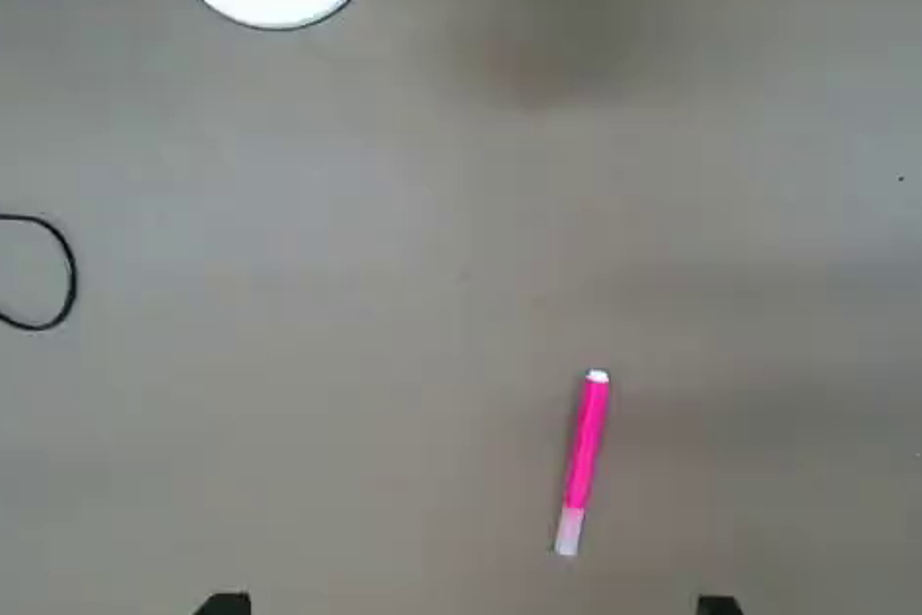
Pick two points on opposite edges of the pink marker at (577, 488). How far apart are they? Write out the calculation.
Actual size: about 13.4 cm
Opposite edges: (565, 556), (599, 370)
Size in pixels = sqrt((599 - 565)^2 + (556 - 370)^2) = 189 px
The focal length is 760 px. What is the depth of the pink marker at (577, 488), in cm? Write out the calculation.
Depth = focal length * actual size / size in pixels = 760 * 13.4 / 189 = 53.9 cm
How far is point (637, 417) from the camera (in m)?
0.527
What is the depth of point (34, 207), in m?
0.500
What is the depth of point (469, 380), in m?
0.522
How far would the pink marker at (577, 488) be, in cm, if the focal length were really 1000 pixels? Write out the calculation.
Depth = focal length * actual size / size in pixels = 1000 * 13.4 / 189 = 70.9 cm
